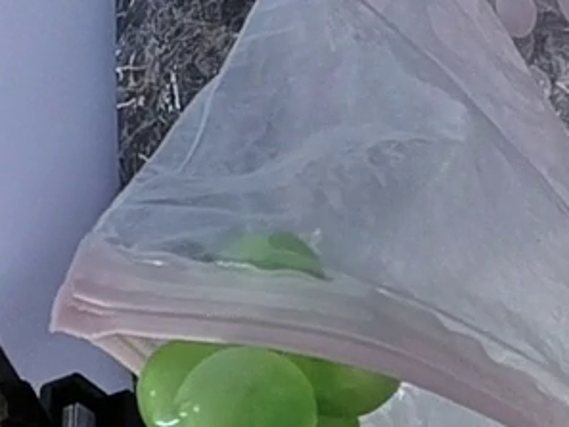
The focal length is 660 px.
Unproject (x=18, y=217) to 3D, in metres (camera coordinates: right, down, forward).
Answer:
(-0.292, 0.008, 0.681)

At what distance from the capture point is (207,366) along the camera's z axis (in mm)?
91

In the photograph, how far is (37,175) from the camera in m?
0.70

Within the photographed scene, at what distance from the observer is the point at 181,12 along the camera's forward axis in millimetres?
604

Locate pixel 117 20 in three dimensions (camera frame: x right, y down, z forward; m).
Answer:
(-0.193, -0.221, 0.716)

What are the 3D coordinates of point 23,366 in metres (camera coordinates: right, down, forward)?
(-0.280, 0.170, 0.662)

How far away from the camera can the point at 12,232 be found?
26.55 inches

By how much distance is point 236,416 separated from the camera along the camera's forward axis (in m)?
0.09

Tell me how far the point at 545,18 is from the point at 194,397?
29.2 cm

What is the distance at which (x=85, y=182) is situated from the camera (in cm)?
73.6

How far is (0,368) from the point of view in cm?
12.1

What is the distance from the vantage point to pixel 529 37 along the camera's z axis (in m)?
0.31

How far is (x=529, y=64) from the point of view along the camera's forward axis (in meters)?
0.32
